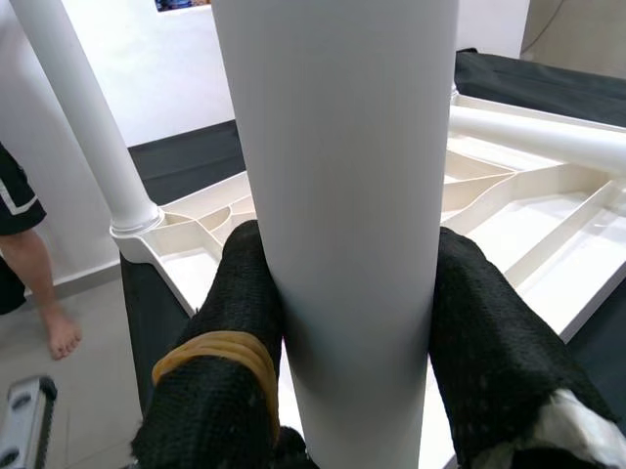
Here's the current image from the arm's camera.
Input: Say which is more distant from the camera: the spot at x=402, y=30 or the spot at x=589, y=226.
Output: The spot at x=589, y=226
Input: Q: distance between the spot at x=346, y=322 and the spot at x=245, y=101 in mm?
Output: Approximately 40 mm
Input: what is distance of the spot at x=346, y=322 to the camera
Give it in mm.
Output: Approximately 68 mm
